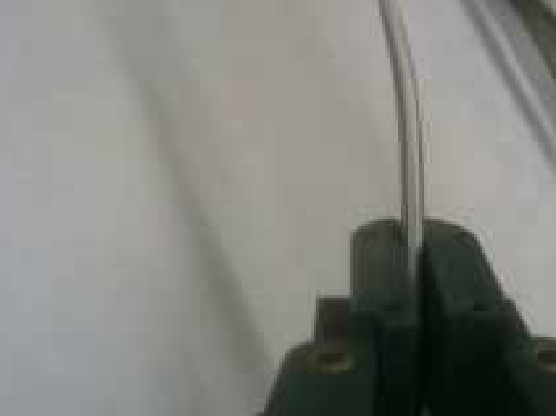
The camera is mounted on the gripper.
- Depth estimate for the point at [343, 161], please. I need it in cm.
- 17.1 cm
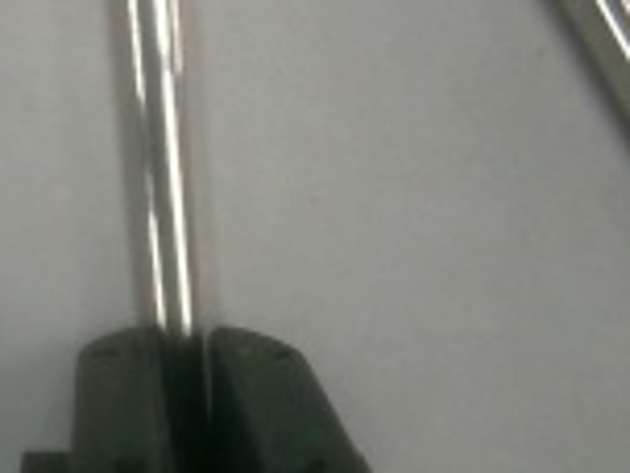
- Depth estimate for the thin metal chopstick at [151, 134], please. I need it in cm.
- 10.5 cm
